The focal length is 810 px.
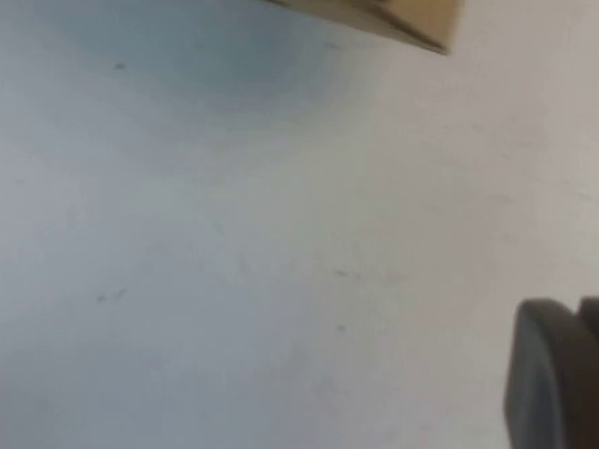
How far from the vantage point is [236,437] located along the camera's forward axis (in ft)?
1.198

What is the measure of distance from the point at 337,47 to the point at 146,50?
10.7cm

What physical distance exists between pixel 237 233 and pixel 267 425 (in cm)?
9.1

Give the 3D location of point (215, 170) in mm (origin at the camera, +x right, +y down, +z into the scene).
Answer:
(-42, -27, 401)

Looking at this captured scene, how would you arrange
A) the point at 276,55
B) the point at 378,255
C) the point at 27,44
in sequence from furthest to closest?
the point at 27,44 → the point at 276,55 → the point at 378,255

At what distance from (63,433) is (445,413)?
0.606 ft

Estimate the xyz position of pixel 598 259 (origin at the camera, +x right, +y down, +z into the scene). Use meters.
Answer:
(0.120, 0.014, 0.336)

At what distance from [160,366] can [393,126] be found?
0.158m

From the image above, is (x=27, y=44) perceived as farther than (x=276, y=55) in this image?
Yes

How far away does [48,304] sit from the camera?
41.3cm

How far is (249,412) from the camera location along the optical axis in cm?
36.6

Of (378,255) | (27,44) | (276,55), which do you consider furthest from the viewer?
(27,44)

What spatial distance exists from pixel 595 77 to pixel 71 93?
266mm

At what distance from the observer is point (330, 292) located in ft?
1.205

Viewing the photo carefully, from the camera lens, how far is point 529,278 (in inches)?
13.48

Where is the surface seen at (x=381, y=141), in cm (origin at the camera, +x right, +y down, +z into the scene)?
(3.8, -3.9, 37.7)

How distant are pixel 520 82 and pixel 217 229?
0.507ft

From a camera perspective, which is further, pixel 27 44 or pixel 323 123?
pixel 27 44

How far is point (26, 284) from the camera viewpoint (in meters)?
0.420

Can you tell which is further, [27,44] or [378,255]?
[27,44]

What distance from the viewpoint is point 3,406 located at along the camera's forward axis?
0.407 meters

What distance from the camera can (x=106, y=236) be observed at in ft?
1.351

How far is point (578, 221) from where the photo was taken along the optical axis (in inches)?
13.45
